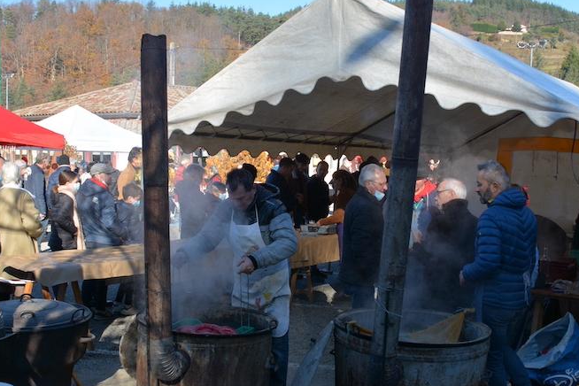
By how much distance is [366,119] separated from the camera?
10.2 m

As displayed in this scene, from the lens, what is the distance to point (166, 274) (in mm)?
4110

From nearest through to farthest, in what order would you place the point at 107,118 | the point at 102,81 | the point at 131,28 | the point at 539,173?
the point at 539,173 → the point at 131,28 → the point at 107,118 → the point at 102,81

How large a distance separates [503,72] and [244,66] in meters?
2.32

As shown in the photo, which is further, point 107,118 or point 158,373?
point 107,118

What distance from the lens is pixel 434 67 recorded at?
219 inches

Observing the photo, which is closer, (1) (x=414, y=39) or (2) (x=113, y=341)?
(1) (x=414, y=39)

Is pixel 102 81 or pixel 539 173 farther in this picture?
pixel 102 81

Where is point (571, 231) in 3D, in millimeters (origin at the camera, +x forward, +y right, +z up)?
(10141, 4086, -560)

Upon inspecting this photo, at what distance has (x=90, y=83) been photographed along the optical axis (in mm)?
47262

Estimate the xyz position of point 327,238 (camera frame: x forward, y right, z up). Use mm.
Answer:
(9855, 530, -644)

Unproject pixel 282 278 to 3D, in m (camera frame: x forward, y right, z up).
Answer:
(5.09, -0.05, -0.62)

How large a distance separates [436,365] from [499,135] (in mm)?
6433

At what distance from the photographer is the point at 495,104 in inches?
210

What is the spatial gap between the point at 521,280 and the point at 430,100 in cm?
388

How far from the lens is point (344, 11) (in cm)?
595

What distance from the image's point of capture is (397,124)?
378 centimetres

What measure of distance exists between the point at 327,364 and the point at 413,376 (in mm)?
2804

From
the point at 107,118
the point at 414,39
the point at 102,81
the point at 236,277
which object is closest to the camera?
the point at 414,39

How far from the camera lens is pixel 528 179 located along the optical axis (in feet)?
34.1

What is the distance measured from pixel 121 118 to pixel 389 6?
27520mm

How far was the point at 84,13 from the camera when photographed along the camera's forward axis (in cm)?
2897

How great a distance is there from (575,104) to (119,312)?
5.66m
